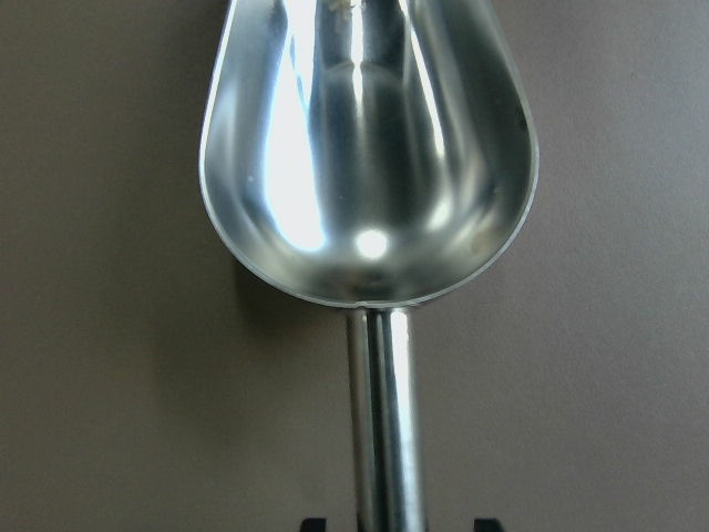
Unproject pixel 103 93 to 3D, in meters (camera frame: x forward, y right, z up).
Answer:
(0.194, -0.095, 0.065)

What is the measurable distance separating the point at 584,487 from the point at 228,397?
0.131m

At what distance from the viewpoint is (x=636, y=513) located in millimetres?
181

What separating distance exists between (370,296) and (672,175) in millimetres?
128

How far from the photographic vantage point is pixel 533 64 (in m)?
0.195

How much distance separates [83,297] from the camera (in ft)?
0.613

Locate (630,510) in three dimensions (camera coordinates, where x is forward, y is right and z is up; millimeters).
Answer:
(181, 97, -87)

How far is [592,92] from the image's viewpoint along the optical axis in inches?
7.63

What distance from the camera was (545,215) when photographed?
19.0 centimetres

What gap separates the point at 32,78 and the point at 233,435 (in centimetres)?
15.4

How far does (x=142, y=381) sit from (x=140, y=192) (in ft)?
0.228

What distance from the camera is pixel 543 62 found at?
0.195 m

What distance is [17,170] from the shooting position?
191mm

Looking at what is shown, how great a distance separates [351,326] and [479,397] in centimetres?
7.0

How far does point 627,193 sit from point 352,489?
5.80 inches

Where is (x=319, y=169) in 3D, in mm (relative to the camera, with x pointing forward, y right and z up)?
(171, -12, 32)

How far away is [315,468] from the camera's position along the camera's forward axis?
0.597 feet

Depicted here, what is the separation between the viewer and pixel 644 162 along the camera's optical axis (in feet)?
0.628

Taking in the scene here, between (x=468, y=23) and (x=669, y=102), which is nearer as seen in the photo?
(x=468, y=23)
